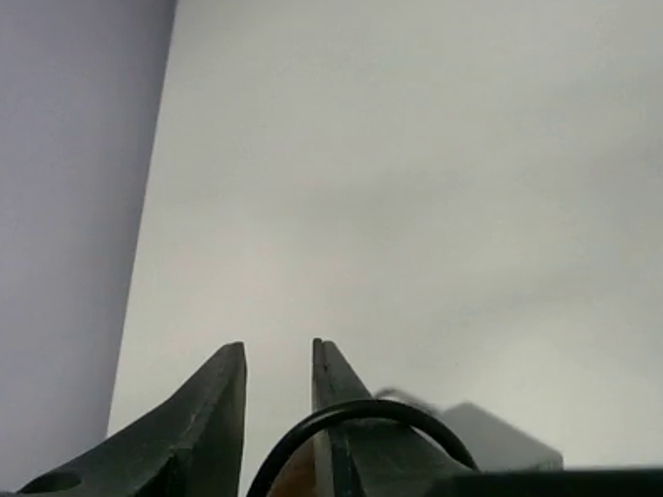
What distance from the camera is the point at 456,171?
0.334 metres

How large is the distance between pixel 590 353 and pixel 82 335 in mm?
546

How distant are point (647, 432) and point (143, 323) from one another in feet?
1.502

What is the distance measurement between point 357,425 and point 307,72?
39.0cm

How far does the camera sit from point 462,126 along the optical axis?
33.6 centimetres

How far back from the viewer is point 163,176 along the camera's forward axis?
0.618 meters

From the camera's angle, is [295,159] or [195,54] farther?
[195,54]

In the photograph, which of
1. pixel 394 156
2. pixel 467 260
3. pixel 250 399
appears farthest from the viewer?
pixel 250 399

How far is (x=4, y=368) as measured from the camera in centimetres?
62.2

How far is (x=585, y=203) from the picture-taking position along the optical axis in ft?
0.904

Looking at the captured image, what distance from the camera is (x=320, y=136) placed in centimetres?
43.2

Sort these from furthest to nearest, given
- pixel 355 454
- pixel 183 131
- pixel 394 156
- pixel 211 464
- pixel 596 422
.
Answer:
pixel 183 131
pixel 394 156
pixel 596 422
pixel 211 464
pixel 355 454

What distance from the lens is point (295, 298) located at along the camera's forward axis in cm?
41.9

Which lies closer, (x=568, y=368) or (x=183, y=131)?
(x=568, y=368)

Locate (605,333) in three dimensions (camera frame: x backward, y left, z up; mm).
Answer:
(-258, -105, -33)

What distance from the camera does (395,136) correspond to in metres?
0.374

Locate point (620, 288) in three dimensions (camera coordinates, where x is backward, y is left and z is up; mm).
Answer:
(-257, -110, -16)

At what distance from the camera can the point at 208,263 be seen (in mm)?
518

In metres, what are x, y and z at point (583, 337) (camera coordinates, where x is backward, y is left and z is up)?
(-0.264, -0.100, -0.035)

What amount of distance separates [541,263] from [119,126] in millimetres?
538

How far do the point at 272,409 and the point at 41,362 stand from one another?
1.113 feet

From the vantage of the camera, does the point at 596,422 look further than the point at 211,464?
Yes

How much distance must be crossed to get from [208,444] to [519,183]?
0.759ft
